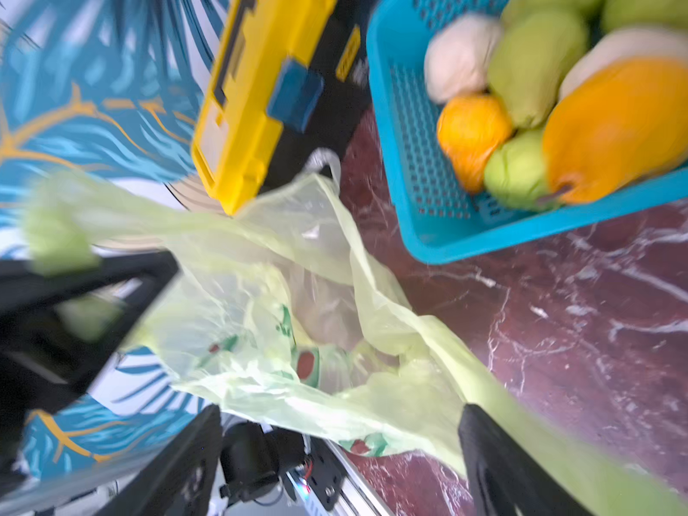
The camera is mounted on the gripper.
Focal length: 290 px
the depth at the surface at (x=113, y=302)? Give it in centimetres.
16.0
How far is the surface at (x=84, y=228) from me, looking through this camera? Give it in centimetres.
14.0
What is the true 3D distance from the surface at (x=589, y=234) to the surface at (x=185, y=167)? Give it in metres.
0.593
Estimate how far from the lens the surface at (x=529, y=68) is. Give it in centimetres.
23.4
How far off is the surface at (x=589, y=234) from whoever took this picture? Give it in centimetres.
25.8
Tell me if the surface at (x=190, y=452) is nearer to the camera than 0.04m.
no
